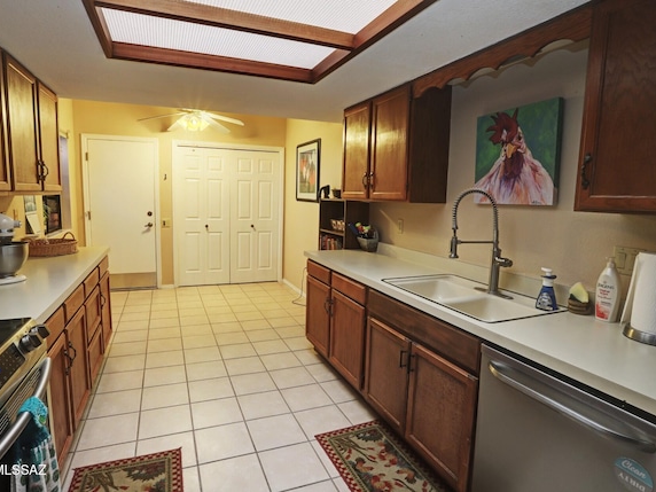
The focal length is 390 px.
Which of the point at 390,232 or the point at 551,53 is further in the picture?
the point at 390,232

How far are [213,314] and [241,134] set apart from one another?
264 centimetres

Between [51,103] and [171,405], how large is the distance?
2.29 m

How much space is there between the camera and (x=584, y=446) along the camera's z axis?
1.17 metres

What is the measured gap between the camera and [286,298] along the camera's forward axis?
5.06 m

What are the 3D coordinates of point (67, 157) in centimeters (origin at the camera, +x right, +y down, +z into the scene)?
(-301, -102, 436)

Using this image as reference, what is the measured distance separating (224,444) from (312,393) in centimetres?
74

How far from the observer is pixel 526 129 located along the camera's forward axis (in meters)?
2.01

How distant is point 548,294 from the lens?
1.76 m

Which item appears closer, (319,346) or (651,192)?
(651,192)

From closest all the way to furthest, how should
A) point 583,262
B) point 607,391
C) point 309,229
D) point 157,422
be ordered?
point 607,391
point 583,262
point 157,422
point 309,229

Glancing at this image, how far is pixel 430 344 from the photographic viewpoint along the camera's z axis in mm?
1822

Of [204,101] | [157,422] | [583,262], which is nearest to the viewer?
[583,262]

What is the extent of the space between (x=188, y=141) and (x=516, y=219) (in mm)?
4463

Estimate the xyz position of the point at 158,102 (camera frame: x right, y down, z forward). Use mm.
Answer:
(-1324, -1120, 2985)

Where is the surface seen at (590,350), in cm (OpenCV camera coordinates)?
(85, 34, 129)

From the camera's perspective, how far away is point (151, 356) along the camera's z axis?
316 centimetres

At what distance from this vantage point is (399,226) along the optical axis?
313 centimetres

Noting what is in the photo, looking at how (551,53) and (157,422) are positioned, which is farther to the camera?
(157,422)

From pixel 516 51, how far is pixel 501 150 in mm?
559

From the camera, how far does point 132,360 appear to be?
306 centimetres

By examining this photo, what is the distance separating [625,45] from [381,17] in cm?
92

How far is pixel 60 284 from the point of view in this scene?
1.95 m
